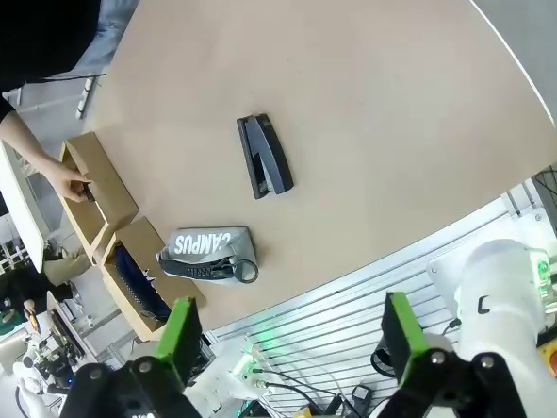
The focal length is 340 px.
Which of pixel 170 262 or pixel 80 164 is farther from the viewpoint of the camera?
pixel 80 164

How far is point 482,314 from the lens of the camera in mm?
365

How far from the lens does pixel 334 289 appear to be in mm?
702

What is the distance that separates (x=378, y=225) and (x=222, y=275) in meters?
0.254

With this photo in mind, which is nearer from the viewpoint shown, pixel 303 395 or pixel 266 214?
pixel 266 214

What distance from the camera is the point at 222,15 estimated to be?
0.438 m

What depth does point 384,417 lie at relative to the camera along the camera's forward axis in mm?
71

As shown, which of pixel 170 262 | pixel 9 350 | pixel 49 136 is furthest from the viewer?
pixel 9 350

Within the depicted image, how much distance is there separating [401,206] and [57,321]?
2262 millimetres

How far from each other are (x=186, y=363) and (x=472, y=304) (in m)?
0.429

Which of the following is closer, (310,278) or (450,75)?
(450,75)

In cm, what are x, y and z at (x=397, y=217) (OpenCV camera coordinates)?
(15.2, 1.1, 41.7)

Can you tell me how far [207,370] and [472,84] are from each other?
95.8cm

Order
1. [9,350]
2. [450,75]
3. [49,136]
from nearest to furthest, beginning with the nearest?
1. [450,75]
2. [49,136]
3. [9,350]

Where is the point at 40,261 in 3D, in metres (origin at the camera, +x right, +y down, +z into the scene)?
(-1.377, 0.301, 1.609)

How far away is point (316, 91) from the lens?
0.412 m

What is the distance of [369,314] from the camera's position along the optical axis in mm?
675

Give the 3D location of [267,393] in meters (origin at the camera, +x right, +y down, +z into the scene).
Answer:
(-0.035, 0.606, 1.004)

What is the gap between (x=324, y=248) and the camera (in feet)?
1.633

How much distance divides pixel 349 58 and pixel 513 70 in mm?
192

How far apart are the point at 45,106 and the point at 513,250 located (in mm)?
3284

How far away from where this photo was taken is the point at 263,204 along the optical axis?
0.530 m

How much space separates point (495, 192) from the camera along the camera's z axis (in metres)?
0.335
